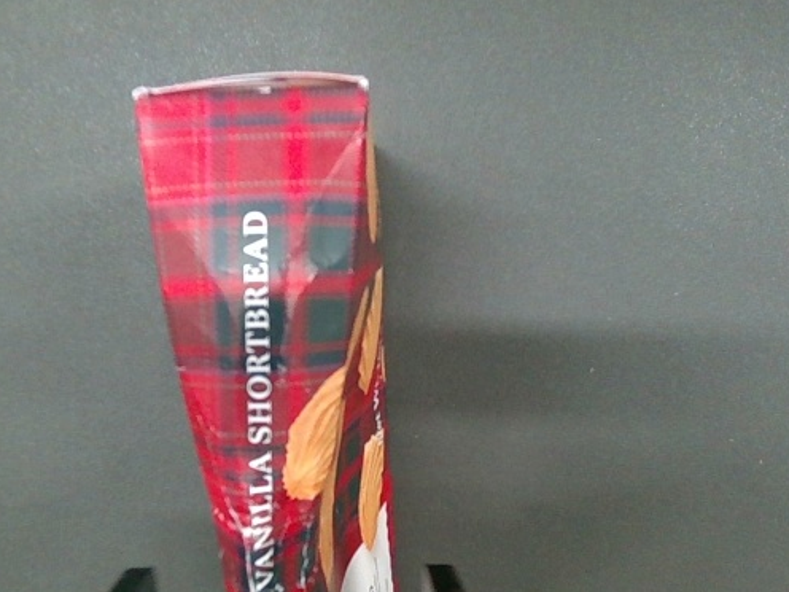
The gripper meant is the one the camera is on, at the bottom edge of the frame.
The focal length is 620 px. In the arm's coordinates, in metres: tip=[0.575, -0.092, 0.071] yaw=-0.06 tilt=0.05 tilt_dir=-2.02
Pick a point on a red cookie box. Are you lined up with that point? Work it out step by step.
Red cookie box: pixel (287, 397)
Spot straight below the gripper: (284, 584)
Offset right in the image ≈ 0.006 m
Offset up in the image ≈ 0.061 m
Image right, in the arm's axes = (cos(yaw), sin(yaw)) = (cos(-0.06), sin(-0.06)) = (0.998, -0.060)
Image up, in the arm's axes = (-sin(yaw), cos(yaw)) = (0.060, 0.998)
Move = offset right × image right + offset up × image up = 0.006 × (0.998, -0.060) + 0.061 × (0.060, 0.998) = (0.010, 0.061) m
Target = tip + move = (0.575, -0.092) + (0.010, 0.061) = (0.585, -0.031) m
Length of the move = √(0.010² + 0.061²) = 0.062 m
Lined up (within 0.02 m)? 0.062 ≥ 0.02, so no
